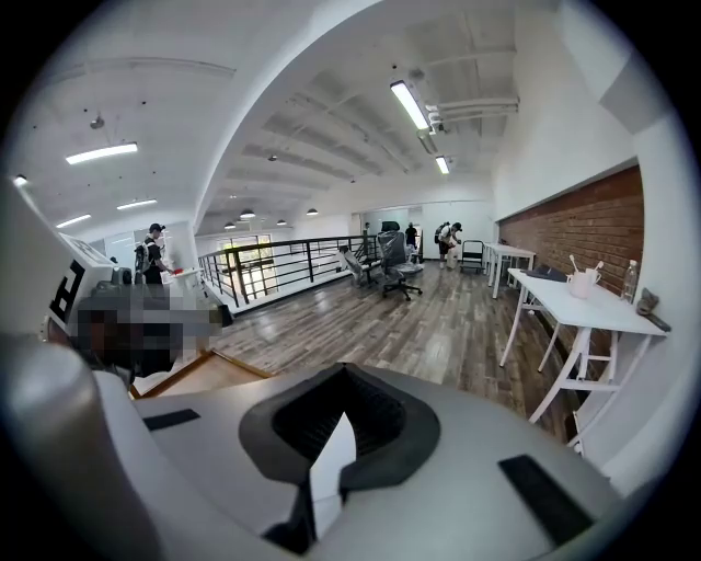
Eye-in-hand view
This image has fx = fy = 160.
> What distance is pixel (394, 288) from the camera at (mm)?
2659 millimeters
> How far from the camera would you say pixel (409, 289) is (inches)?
112.0 inches
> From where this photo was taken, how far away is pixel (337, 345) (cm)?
149.6 centimeters
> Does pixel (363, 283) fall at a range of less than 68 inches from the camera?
nope
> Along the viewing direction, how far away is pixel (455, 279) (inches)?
125.9 inches
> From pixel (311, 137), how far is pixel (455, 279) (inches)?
180.8 inches
